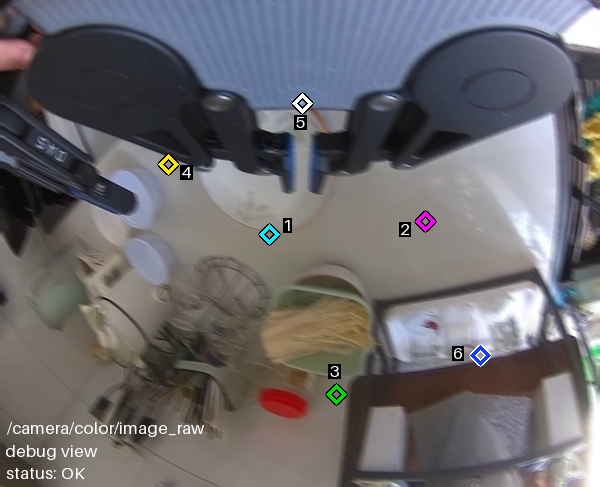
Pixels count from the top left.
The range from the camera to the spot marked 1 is 0.455 m.
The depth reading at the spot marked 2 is 0.361 m.
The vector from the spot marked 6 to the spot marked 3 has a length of 0.290 m.
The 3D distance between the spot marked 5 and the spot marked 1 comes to 0.398 m.
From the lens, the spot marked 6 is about 0.392 m away.
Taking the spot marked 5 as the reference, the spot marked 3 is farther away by 0.451 m.
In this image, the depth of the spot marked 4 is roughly 0.430 m.
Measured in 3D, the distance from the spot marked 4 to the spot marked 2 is 0.421 m.
